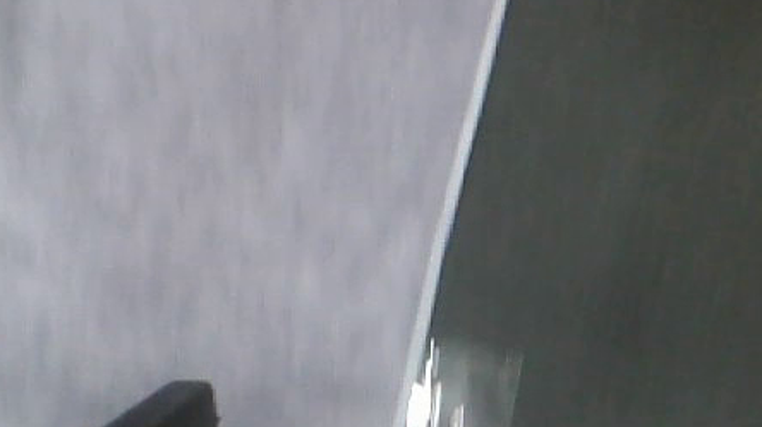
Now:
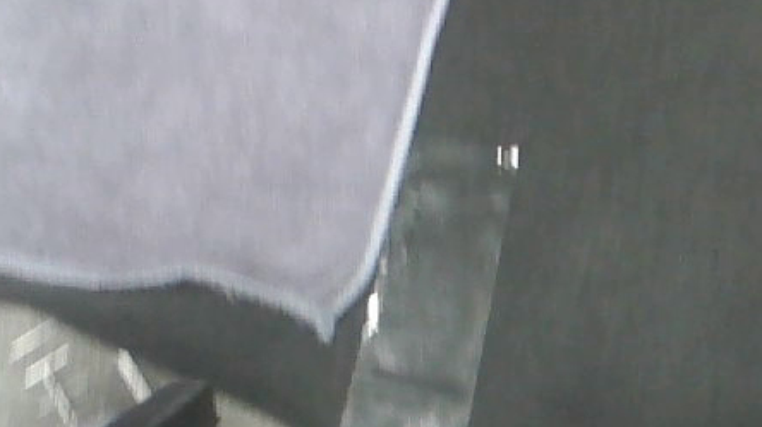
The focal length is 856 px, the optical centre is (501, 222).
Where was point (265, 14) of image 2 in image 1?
[284, 223]
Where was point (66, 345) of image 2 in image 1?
out of view
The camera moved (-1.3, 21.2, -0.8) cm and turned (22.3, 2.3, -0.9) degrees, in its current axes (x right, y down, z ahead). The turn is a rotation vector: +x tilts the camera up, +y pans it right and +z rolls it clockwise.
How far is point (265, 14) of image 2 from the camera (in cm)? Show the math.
Match in image 1: (284, 223)
Lens distortion: small
Corrected for the turn = (284, 223) rotated by (-22.3, -2.3, 0.9) degrees = (225, 572)
Shift in y = 572 - 14 = 558 px
Pixels from centre = 572 - 222 = 350 px
Depth = (focal length * move down - pixels from centre * move ahead) / shift = (856 * 21.2 - 350 * (-0.8)) / 558 = (18147.2 - (-280)) / 558 = 18427.2 / 558 = 33.0 cm
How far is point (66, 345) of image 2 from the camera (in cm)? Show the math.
Match in image 1: out of view, so can't triangulate
Depth: about 31.5 cm
